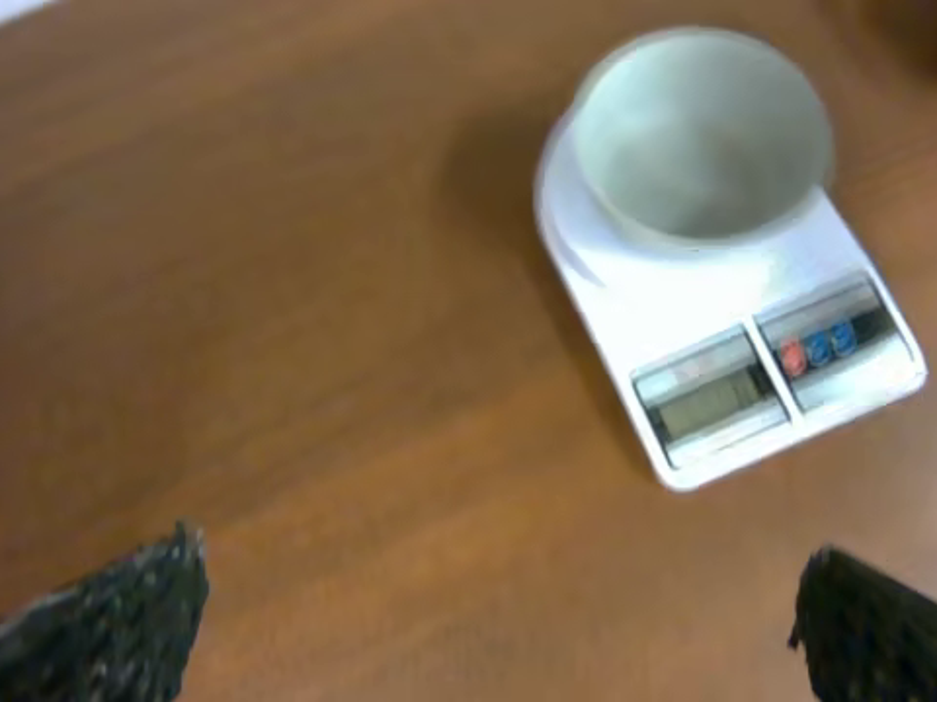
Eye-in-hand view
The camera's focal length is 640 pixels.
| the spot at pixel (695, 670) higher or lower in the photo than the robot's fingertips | Lower. |
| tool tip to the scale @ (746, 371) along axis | 9 inches. |
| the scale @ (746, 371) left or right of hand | Right. |
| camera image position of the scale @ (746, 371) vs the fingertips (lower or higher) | Higher. |
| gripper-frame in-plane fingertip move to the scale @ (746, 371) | Right 5 inches; down 3 inches. |
